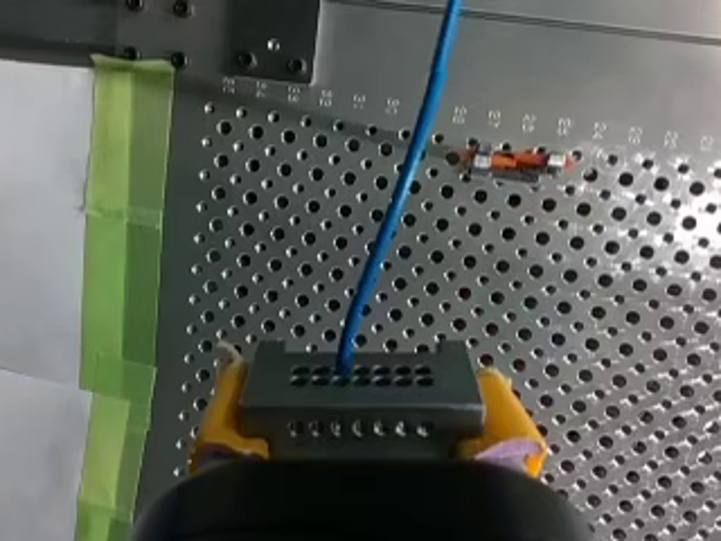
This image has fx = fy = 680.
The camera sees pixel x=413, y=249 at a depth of 0.418 metres.
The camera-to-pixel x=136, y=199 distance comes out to 0.431 metres.
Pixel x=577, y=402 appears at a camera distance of 0.426 metres.
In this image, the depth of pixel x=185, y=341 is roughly 0.443 metres.
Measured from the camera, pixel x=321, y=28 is 0.403 metres away.
